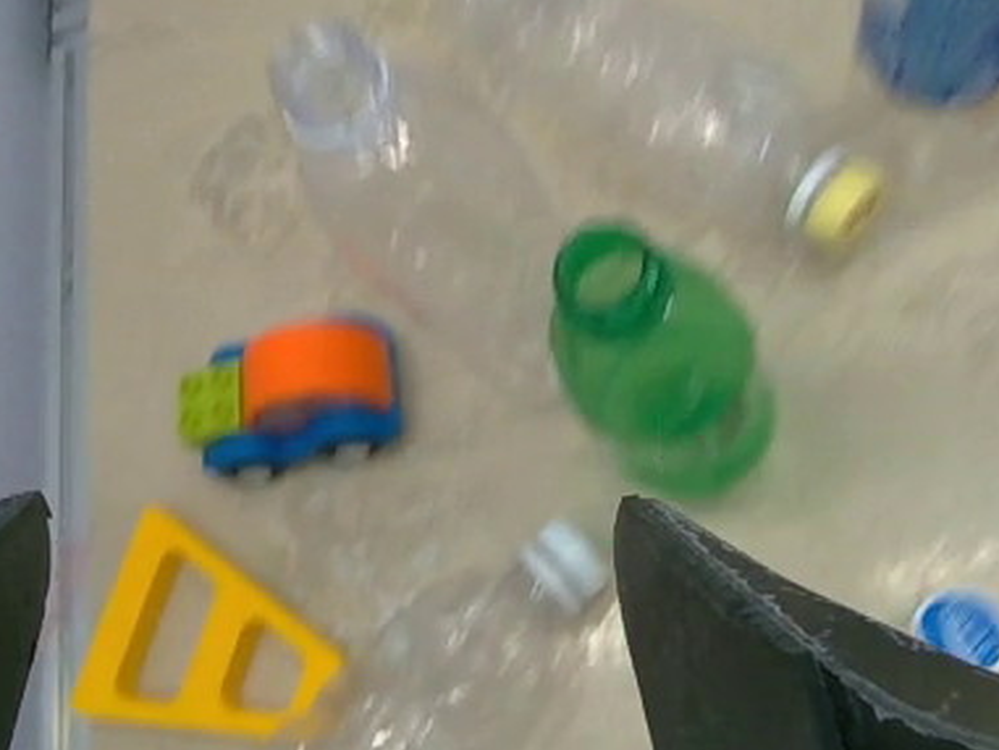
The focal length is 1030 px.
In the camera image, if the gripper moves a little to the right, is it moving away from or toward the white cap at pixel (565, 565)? Toward
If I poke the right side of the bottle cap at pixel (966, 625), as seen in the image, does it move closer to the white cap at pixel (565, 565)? Yes
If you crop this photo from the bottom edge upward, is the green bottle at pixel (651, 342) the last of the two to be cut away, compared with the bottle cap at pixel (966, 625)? Yes
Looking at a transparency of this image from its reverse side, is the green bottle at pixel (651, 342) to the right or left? Left
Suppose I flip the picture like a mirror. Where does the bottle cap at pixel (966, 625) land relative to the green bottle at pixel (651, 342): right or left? Left
